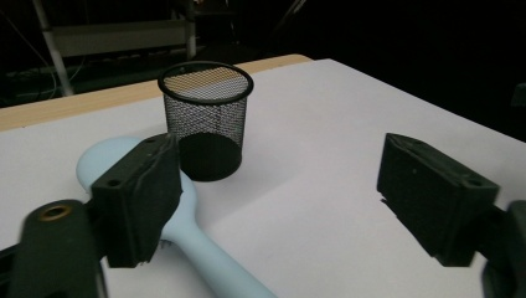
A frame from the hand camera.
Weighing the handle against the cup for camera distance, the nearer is the handle.
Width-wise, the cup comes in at 75 mm.
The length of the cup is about 127 mm.
